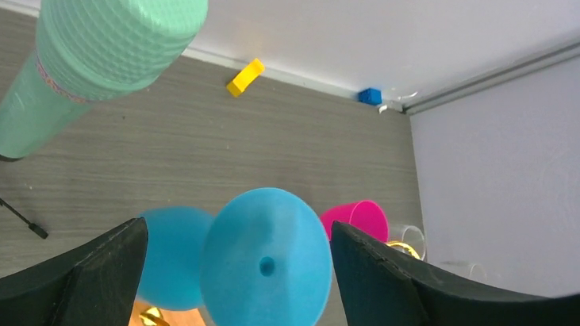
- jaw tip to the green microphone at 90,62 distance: 8 centimeters
